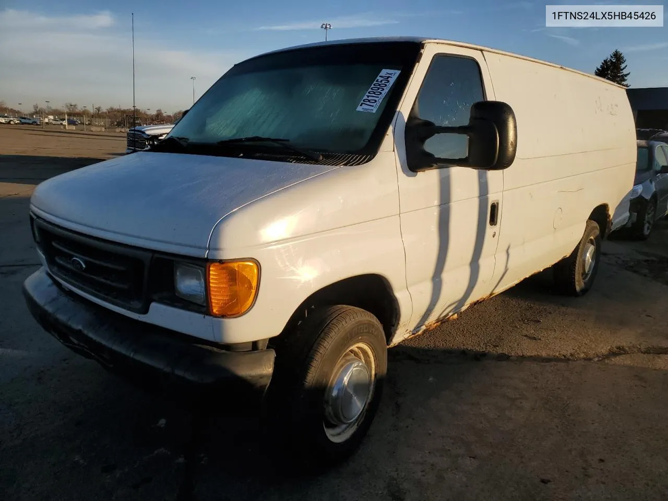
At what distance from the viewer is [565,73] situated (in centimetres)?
471

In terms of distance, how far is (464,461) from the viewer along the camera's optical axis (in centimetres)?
286

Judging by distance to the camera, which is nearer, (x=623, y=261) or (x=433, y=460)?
(x=433, y=460)

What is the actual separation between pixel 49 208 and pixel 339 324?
167 centimetres

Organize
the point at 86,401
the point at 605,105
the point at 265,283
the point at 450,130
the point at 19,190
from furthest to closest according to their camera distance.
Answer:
the point at 19,190
the point at 605,105
the point at 86,401
the point at 450,130
the point at 265,283

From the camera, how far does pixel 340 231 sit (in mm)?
2451

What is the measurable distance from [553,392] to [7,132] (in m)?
46.3

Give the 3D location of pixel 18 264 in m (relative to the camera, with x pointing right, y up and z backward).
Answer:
(-3.58, -0.16, -5.89)

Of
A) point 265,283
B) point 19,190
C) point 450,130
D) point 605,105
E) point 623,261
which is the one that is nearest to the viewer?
point 265,283

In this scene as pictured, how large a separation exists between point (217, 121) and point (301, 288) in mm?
1632

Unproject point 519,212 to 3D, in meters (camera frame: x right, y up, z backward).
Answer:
(1.35, 0.28, -3.80)

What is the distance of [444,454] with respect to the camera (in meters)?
2.91

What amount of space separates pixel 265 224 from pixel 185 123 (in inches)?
71.8

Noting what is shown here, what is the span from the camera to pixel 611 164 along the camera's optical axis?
5406 millimetres

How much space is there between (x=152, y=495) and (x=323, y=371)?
3.44ft

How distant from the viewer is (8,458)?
278 centimetres

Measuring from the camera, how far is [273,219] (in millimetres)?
2193

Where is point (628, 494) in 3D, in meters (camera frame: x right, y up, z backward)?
(1.48, -1.23, -2.62)

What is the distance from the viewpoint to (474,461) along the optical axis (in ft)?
9.37

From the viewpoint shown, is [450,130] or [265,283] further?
[450,130]

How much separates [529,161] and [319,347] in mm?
2339

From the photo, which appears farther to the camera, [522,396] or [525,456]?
[522,396]

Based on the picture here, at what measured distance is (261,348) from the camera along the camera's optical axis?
7.55 feet
